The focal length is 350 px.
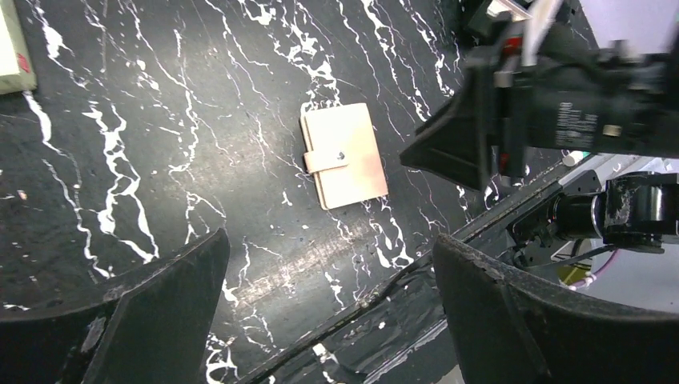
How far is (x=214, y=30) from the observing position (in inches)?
13.58

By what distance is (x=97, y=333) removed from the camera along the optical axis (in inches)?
2.66

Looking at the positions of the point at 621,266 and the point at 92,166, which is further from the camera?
the point at 621,266

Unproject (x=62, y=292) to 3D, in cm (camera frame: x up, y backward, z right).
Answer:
(-7.9, -28.0, -22.2)

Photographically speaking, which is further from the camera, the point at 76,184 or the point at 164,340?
the point at 76,184

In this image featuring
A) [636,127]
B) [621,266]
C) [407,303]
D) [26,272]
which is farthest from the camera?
[621,266]

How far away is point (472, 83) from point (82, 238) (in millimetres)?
322

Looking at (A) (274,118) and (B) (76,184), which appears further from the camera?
(A) (274,118)

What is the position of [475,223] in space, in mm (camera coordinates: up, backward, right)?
(-36, -442, 182)

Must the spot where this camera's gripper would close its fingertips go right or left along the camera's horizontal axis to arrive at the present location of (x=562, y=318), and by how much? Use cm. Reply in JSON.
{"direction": "right", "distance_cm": 4.6}

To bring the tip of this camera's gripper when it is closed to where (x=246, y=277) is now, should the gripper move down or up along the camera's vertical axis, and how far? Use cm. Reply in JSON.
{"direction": "down", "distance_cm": 6.1}

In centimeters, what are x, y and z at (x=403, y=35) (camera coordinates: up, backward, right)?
(19.9, -42.9, 8.8)

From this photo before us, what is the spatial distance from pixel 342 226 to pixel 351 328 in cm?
10.9

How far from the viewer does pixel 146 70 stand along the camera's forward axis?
31.9 cm

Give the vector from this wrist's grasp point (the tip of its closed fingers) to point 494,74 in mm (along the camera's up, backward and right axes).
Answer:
(86, -43, 93)

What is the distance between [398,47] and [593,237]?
1.147ft

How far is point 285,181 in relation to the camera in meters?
0.36

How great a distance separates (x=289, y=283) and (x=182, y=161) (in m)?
0.16

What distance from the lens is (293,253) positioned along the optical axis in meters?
0.35

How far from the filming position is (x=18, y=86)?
0.27m

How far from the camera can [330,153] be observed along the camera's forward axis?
36.1 centimetres

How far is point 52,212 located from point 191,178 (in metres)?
0.11

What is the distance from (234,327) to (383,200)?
205 millimetres

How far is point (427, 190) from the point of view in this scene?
0.42 metres

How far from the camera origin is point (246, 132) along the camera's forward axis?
0.35 meters

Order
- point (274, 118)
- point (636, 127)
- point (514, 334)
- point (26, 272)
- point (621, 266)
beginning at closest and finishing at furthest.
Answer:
point (514, 334)
point (636, 127)
point (26, 272)
point (274, 118)
point (621, 266)

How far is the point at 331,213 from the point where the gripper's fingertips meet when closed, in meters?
0.22
